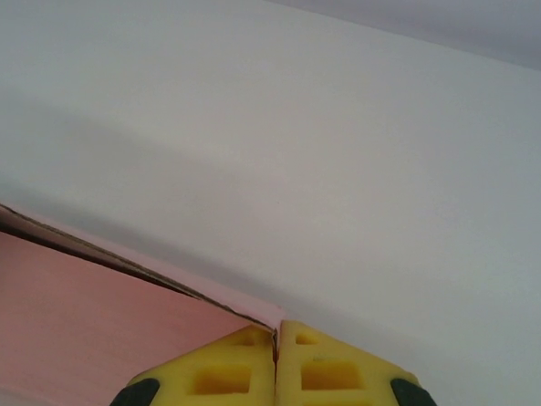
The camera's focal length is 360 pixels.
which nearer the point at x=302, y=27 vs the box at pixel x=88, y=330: box at pixel x=88, y=330
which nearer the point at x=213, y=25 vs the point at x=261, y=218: point at x=261, y=218
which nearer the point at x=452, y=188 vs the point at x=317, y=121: point at x=452, y=188
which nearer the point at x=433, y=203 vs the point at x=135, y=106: point at x=433, y=203
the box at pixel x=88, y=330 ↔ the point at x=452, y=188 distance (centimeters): 28.3
